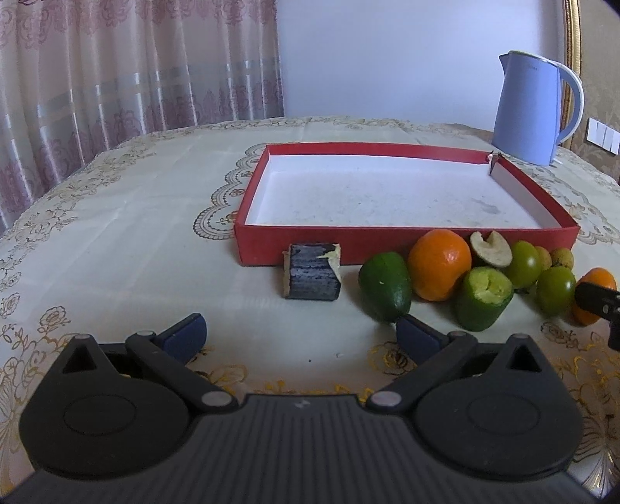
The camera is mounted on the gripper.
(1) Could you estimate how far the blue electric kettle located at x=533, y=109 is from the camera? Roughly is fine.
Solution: Roughly 0.38 metres from the viewpoint.
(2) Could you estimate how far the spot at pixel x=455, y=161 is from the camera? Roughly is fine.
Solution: Roughly 0.33 metres from the viewpoint.
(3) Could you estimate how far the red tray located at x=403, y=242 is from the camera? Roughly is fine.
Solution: Roughly 0.19 metres from the viewpoint.
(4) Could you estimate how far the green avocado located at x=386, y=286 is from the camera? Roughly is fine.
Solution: Roughly 0.16 metres from the viewpoint.
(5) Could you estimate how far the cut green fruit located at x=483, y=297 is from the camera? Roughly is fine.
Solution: Roughly 0.14 metres from the viewpoint.
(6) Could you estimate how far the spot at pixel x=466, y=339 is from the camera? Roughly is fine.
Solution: Roughly 0.09 metres from the viewpoint.
